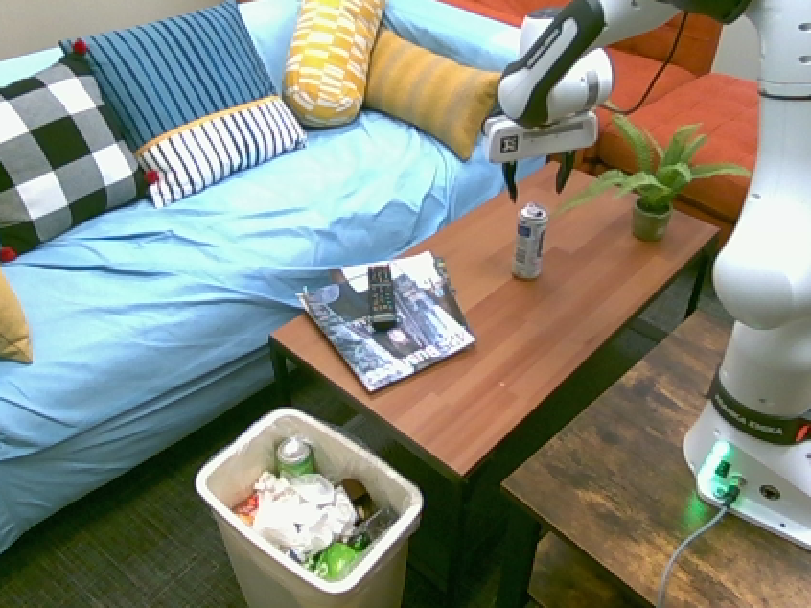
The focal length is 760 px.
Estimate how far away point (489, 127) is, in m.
1.258
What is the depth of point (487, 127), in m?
1.258
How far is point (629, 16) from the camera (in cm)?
91.8
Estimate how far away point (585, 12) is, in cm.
93.4
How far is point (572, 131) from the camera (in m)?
1.290
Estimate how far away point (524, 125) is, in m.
1.106
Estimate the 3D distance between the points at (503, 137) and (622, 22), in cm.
36.3
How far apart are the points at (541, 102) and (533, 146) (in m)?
0.224
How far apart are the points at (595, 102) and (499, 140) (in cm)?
19.0
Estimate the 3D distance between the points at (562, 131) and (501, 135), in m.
0.111
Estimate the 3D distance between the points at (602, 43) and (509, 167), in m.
0.381
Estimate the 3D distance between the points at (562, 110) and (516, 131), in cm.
16.4
